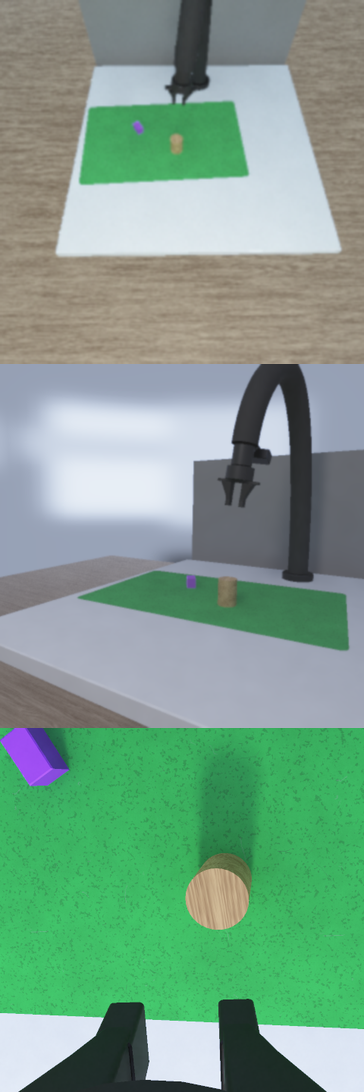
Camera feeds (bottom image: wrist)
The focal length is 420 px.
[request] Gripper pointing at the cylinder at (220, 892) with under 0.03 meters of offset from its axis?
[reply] Yes
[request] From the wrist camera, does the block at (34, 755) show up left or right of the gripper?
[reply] Left
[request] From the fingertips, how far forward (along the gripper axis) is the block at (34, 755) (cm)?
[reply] Around 20.4 centimeters
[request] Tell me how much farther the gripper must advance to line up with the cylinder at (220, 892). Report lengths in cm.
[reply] Around 15.7 centimeters
